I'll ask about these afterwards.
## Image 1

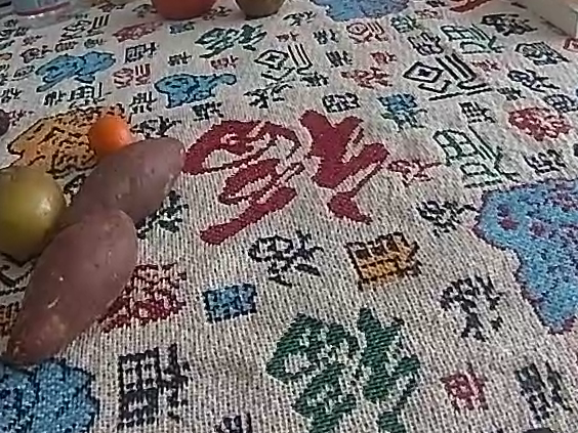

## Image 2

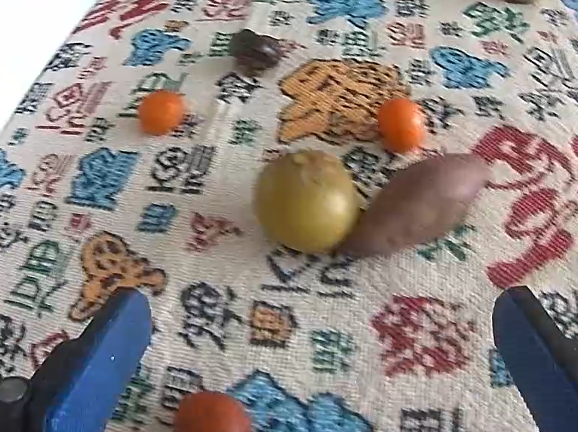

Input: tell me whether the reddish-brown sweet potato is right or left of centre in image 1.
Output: Left
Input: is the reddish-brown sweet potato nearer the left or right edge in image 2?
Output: Right
